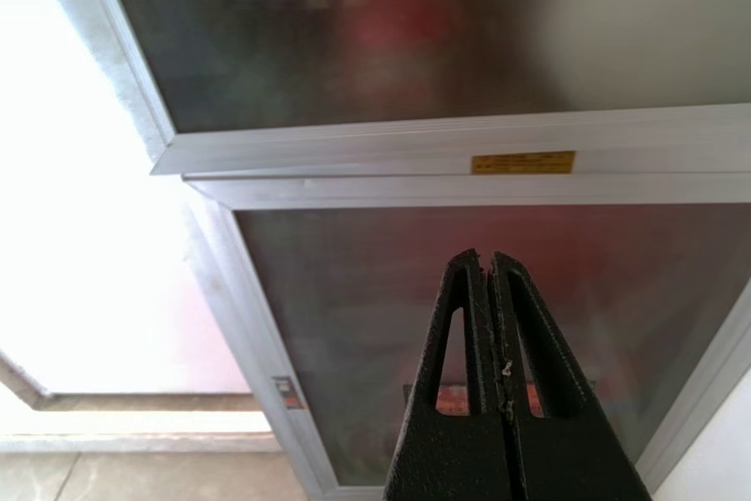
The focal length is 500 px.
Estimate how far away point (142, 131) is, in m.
0.429
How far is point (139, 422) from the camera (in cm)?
117.0
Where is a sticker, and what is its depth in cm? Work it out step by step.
Position in the image: (552, 161)
Edges: (471, 163), (573, 162)
Size in pixels = sqrt((573 - 471)^2 + (163 - 162)^2) = 102 px
Physical size ≈ 8.9 cm
Depth = focal length * physical size / size in pixels = 500 * 8.9 / 102 = 43.6 cm
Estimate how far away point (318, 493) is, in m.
0.980
